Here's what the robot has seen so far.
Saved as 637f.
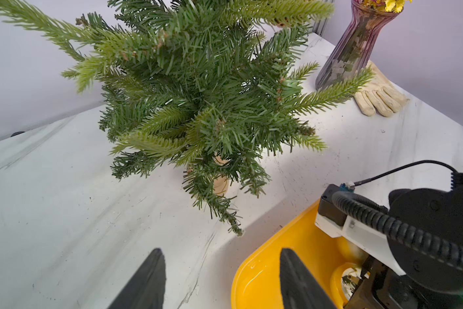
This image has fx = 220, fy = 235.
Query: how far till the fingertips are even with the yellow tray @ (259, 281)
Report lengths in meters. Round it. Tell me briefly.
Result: 0.14 metres.
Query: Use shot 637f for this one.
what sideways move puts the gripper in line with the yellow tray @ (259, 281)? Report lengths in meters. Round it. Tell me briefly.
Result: Maybe 0.05 metres right.
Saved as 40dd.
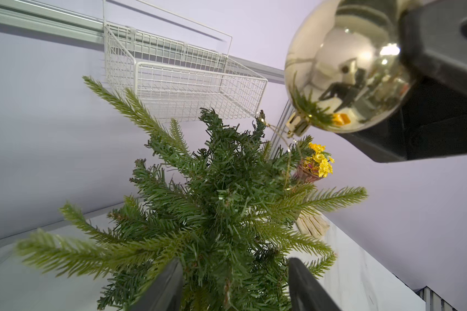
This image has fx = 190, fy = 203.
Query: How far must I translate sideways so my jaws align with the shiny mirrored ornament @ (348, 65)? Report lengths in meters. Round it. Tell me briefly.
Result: Looks like 0.04 metres right.
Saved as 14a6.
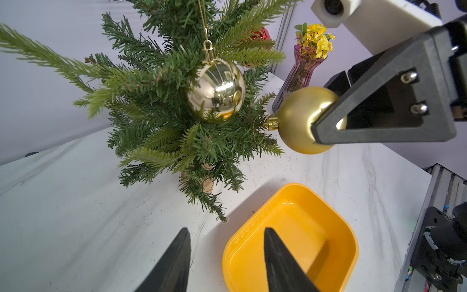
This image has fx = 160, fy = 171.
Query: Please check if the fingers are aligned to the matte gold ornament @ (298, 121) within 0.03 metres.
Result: No.
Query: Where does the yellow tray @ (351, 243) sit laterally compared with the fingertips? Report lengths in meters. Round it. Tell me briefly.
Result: 0.22 metres right, approximately.
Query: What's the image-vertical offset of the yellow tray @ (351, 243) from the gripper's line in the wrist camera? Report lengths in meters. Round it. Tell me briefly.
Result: It's 0.20 metres down.
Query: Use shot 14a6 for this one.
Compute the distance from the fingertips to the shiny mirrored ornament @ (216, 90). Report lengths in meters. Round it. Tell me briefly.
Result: 0.11 metres away.
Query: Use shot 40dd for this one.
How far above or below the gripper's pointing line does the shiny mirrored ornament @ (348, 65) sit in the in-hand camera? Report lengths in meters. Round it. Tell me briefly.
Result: I'd say 0.09 metres up.
